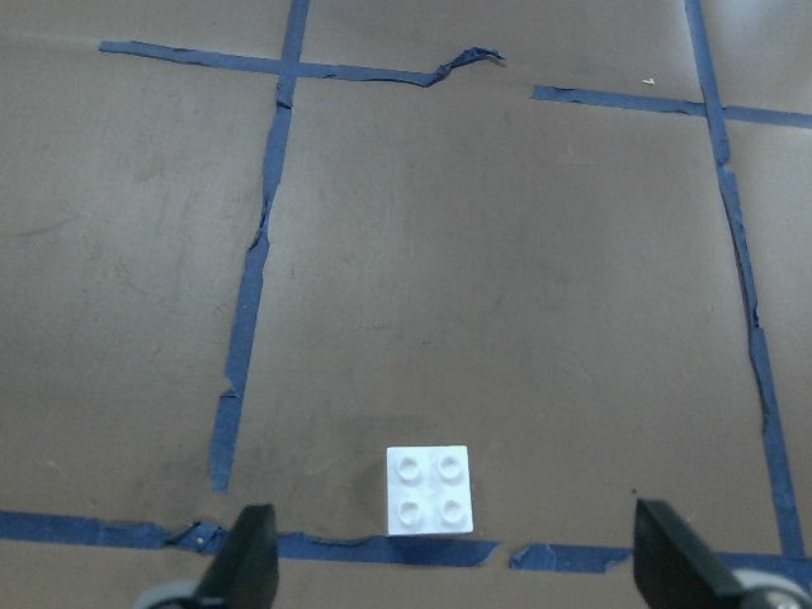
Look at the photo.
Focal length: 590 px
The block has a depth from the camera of 22.4cm.
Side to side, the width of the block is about 3.1cm.
